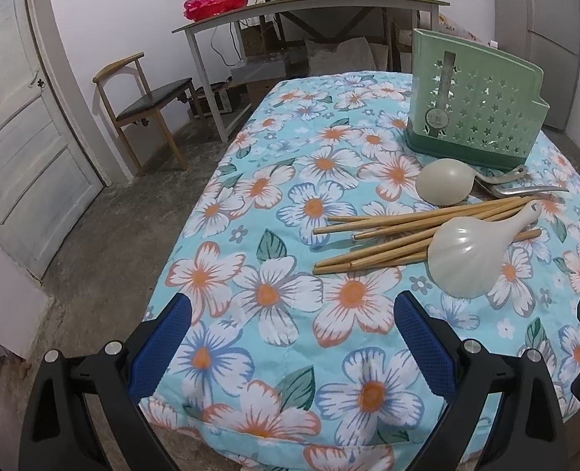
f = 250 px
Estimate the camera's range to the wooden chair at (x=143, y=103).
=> 40.1 inches
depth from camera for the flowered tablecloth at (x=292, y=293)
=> 6.9 inches
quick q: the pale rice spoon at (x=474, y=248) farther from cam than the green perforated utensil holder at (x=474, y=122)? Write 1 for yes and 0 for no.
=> 0
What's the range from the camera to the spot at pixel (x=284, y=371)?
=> 5.7 inches
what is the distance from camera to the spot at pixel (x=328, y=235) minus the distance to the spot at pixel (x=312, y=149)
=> -2.7 inches
